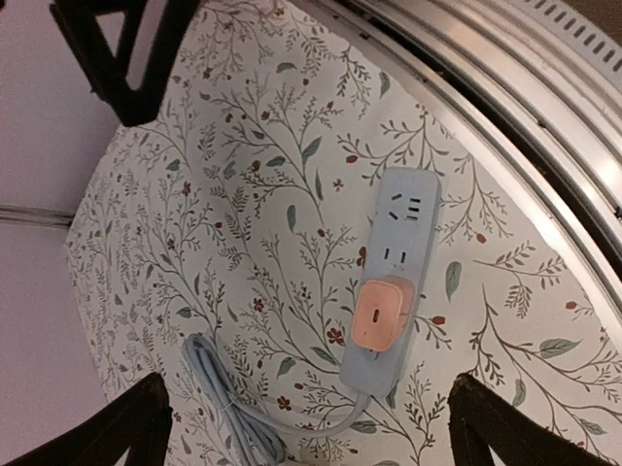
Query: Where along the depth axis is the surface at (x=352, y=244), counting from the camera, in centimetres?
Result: Looks like 27.8 cm.
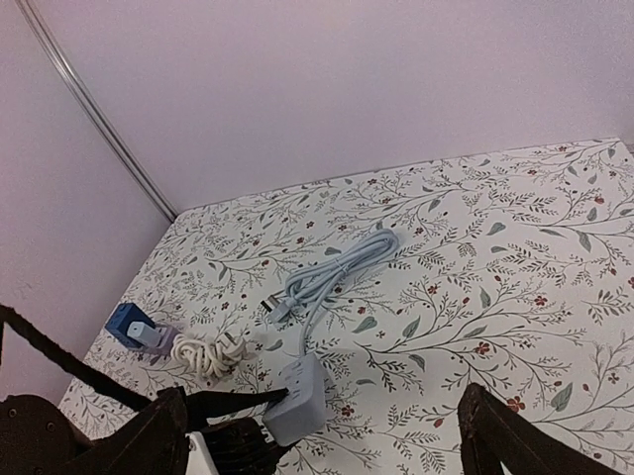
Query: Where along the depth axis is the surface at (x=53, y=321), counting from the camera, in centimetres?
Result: Looks like 61.9 cm.
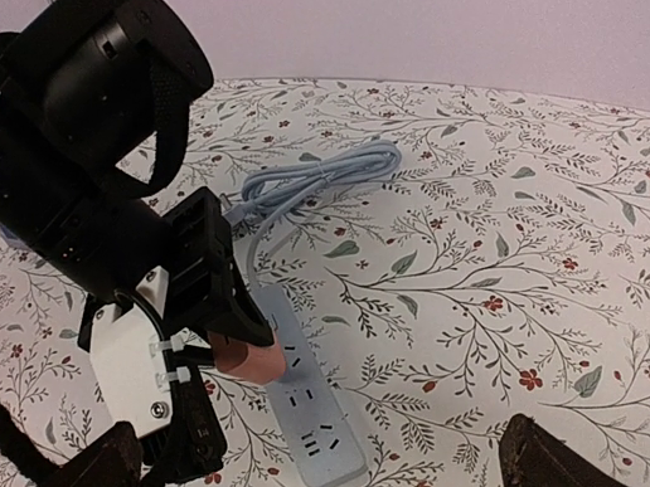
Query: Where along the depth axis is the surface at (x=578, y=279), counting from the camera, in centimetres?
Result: Looks like 34.3 cm.
